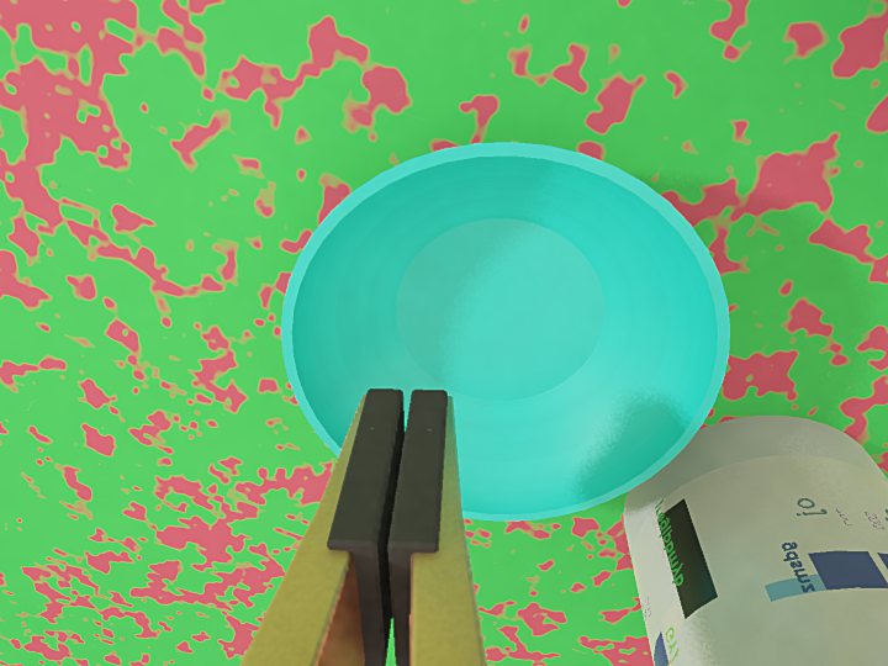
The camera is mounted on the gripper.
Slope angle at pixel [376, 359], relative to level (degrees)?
37°.
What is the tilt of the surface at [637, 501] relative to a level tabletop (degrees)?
90°.
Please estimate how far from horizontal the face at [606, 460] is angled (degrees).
55°.
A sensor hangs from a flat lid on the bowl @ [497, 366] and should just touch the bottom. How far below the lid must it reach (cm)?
2 centimeters.
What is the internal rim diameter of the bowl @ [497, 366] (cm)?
9 centimeters.
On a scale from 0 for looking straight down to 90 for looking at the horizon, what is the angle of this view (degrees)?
31°.
